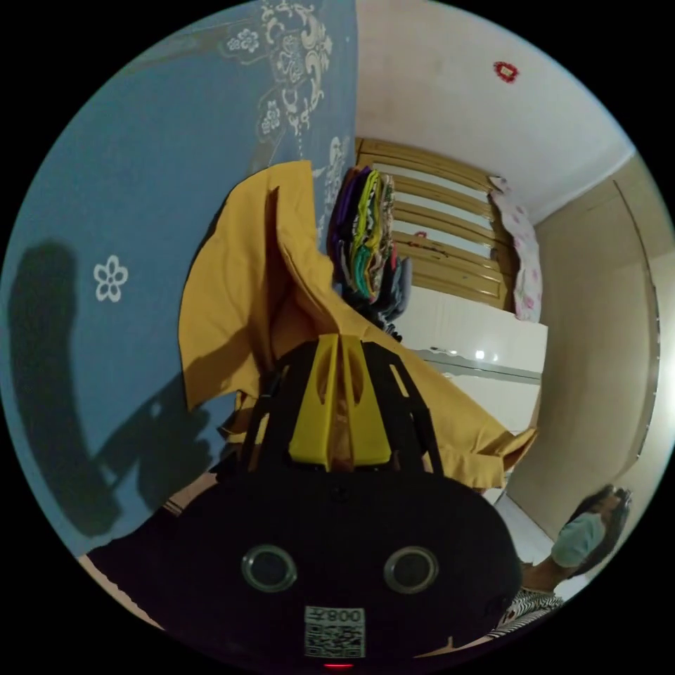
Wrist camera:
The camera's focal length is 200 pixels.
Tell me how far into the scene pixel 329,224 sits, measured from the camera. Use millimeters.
586 mm or so.
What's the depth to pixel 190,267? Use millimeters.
That's 127 mm.
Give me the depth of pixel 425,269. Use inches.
About 66.7 in.
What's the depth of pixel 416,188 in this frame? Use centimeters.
Looks like 172.4 cm.
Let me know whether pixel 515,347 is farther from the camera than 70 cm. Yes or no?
Yes.
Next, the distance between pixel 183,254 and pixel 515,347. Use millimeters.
roughly 2365 mm
